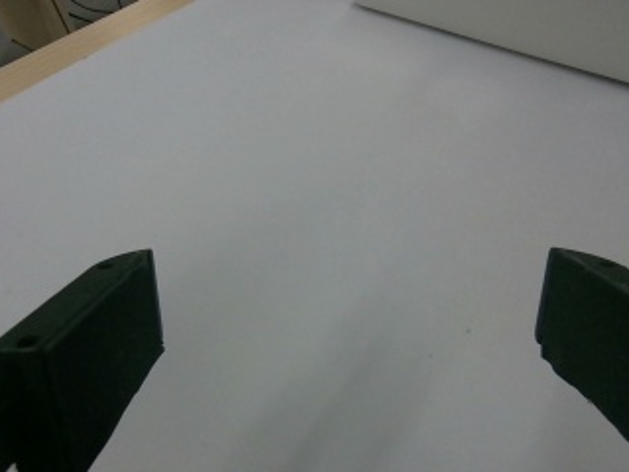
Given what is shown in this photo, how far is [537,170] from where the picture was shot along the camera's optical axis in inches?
9.88

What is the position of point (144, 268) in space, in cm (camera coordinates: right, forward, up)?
(-3.4, 8.6, -0.7)

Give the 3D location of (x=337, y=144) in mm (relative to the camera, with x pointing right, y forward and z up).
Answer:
(15, 274, 59)

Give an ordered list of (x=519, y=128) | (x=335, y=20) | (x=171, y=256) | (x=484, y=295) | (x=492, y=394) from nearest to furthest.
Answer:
1. (x=492, y=394)
2. (x=484, y=295)
3. (x=171, y=256)
4. (x=519, y=128)
5. (x=335, y=20)

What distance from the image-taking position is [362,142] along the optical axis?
274 millimetres

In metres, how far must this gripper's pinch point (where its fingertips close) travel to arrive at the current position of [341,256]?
0.10

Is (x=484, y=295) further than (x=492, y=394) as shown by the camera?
Yes

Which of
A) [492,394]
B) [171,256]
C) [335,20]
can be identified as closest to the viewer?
[492,394]

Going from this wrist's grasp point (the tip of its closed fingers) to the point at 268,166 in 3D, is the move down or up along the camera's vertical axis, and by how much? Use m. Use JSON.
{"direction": "up", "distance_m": 0.051}

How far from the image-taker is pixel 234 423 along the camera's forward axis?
169 mm

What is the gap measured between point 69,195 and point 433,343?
221 millimetres

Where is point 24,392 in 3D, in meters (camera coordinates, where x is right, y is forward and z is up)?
(-0.041, 0.060, -0.022)

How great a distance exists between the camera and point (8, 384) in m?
0.06

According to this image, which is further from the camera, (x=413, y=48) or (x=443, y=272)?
(x=413, y=48)

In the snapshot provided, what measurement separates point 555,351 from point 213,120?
258mm

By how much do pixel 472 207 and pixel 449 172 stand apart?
30 mm

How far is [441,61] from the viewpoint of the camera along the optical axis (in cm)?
32.8

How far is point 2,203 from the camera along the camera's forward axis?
251 millimetres

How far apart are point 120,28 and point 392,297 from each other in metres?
0.40

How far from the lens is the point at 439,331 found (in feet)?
0.63

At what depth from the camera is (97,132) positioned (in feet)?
0.95

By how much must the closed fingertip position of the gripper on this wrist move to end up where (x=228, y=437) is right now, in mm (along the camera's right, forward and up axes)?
(-43, 53, -71)

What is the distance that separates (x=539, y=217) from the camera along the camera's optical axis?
0.23m

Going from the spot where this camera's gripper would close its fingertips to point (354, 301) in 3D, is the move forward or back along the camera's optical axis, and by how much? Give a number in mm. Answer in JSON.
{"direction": "forward", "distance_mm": 89}

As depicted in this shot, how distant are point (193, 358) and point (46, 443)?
0.420ft

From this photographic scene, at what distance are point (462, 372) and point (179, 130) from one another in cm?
22.8

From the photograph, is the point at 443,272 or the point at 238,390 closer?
the point at 238,390
